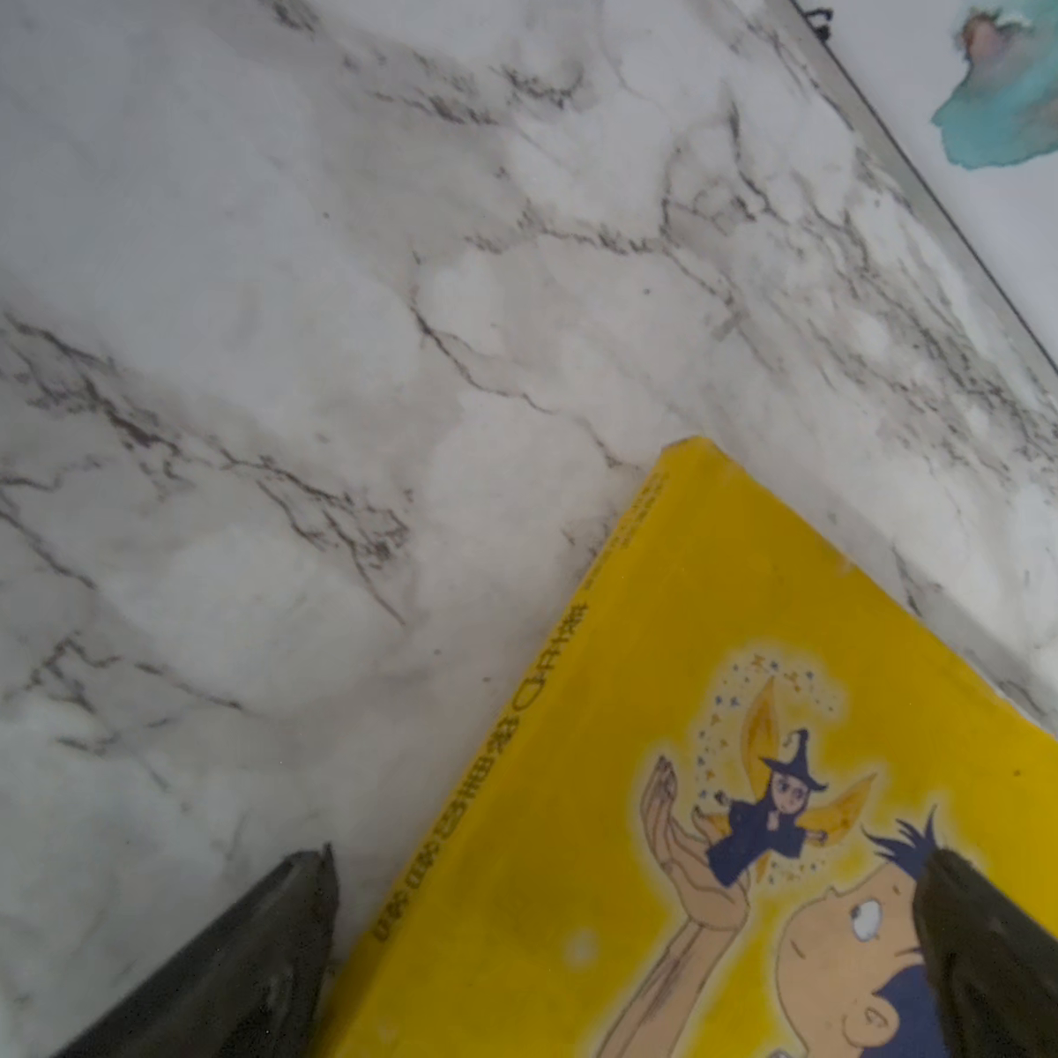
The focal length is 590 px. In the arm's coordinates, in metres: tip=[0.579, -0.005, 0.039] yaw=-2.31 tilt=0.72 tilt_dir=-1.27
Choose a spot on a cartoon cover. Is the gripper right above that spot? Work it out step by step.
Cartoon cover: pixel (544, 870)
Where the gripper would land: (573, 837)
Gap right in the picture ≈ -0.006 m
Gap up in the picture ≈ -0.004 m
Picture right, in the arm's axes = (cos(yaw), sin(yaw)) = (cos(-2.31), sin(-2.31)) = (-0.674, -0.739)
Picture up, in the arm's axes = (-sin(yaw), cos(yaw)) = (0.739, -0.674)
Move = gap right · picture right + gap up · picture up = -0.006 · (-0.674, -0.739) + (-0.004) · (0.739, -0.674) = (0.001, 0.007) m
Goal = tip + move = (0.579, -0.005) + (0.001, 0.007) = (0.580, 0.002) m
Distance to move = √(0.001² + 0.007²) = 0.007 m
Lined up (within 0.02 m)? 0.007 < 0.02, so yes
